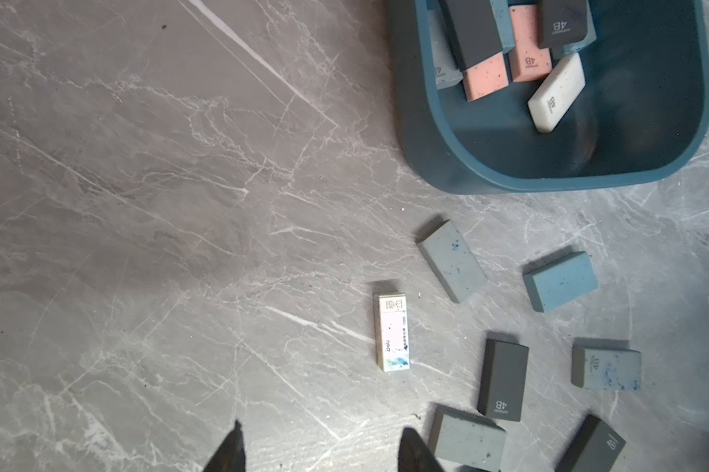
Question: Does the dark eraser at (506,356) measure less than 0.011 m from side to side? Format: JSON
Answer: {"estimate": false}

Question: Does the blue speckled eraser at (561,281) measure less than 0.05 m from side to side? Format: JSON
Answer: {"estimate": true}

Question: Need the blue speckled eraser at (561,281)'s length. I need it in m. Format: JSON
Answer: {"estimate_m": 0.048}

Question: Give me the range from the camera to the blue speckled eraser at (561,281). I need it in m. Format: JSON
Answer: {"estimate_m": 0.229}

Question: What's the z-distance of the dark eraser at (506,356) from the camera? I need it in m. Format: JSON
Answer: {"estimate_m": 0.221}

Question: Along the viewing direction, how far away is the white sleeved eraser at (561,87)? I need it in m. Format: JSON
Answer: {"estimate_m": 0.225}

